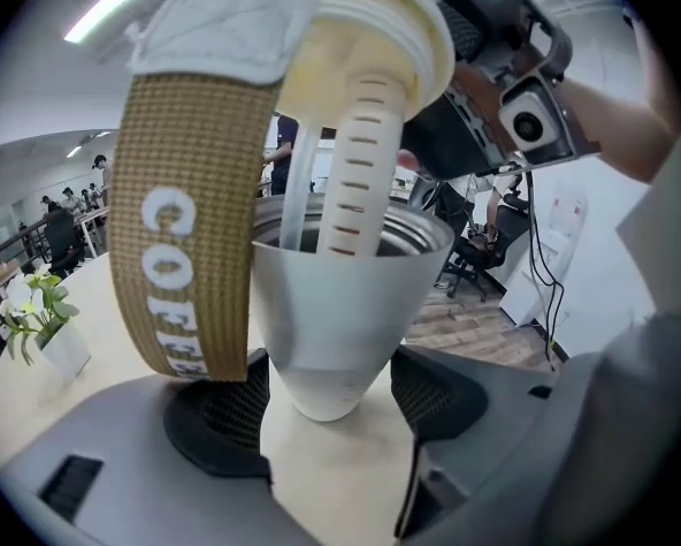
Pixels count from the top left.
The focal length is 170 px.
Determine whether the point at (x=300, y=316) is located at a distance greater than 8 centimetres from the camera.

No.

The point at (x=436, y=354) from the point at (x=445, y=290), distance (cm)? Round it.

Roughly 190 centimetres.

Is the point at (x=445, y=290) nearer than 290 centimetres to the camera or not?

Yes.

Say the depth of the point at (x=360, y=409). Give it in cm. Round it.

Roughly 14 centimetres.

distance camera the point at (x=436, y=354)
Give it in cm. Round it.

Roughly 7 centimetres.

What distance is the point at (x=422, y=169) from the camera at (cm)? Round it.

Roughly 10 centimetres.

